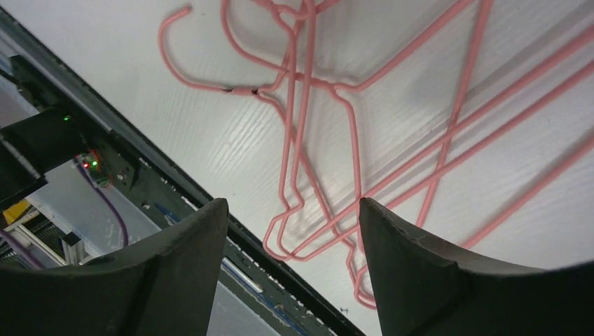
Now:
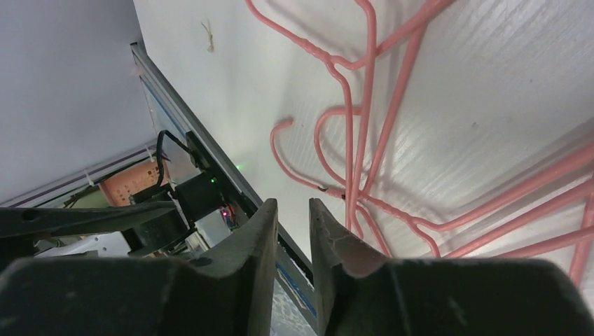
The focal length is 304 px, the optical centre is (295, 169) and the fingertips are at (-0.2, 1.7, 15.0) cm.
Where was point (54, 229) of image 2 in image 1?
out of view
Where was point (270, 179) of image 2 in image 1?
[155, 99]
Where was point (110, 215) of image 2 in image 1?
out of view
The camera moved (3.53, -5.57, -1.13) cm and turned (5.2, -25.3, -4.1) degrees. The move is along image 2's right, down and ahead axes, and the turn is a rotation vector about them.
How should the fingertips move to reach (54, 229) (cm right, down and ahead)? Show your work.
Same point in image 1: out of view, so can't triangulate
Depth: about 18.8 cm
Right of the camera: about -15.1 cm
Down from the camera: about 3.8 cm
From the fingertips = (right, down, depth) - fingertips = (-15.1, 3.8, 18.8) - (-0.2, 1.7, 15.0) = (-14.9, 2.1, 3.8) cm
Is that point where the fingertips would close? no
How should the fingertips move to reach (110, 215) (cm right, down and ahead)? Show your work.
Same point in image 1: out of view, so can't triangulate
Depth: about 20.0 cm
Right of the camera = (x - centre x) * depth / focal length = (110 - 295) * 20.0 / 304 = -12.2 cm
Down from the camera = (y - centre y) * depth / focal length = (215 - 169) * 20.0 / 304 = 3.0 cm
From the fingertips = (right, down, depth) - fingertips = (-12.2, 3.0, 20.0) - (-0.2, 1.7, 15.0) = (-12.0, 1.3, 5.0) cm
Is that point where the fingertips would close? no
